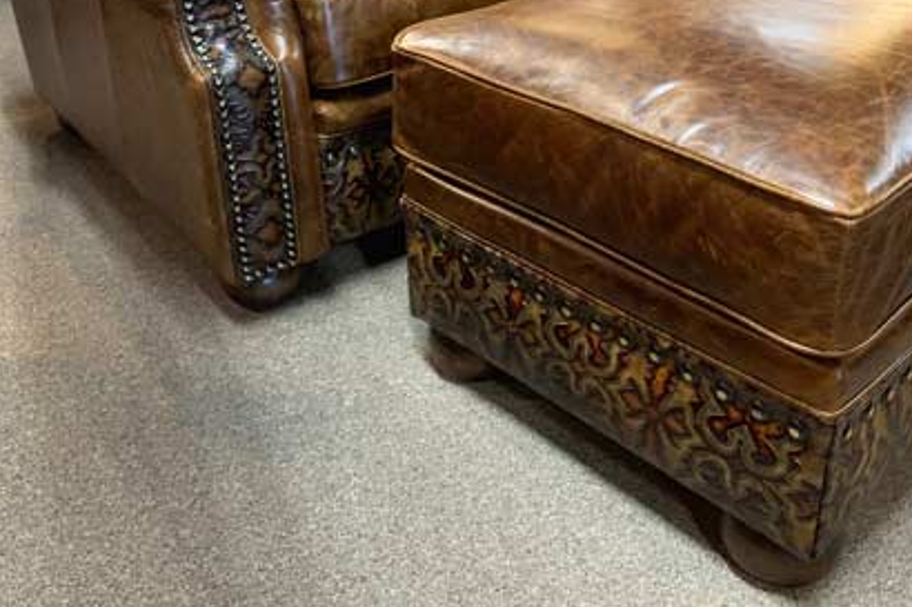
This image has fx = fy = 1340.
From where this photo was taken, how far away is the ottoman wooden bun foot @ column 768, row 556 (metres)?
Its depth is about 1.34 m.
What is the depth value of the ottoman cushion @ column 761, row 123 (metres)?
It's about 1.25 m away.
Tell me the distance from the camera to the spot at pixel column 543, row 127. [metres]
Somewhere near 1.37 m.
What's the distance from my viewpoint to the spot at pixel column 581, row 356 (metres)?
Somewhere near 1.43 m.
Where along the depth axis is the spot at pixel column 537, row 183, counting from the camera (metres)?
That's 1.39 m.
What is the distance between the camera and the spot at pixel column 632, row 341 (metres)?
About 1.37 m from the camera.
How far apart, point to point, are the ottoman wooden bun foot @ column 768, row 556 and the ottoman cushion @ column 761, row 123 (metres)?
Straight line: 0.45 m.
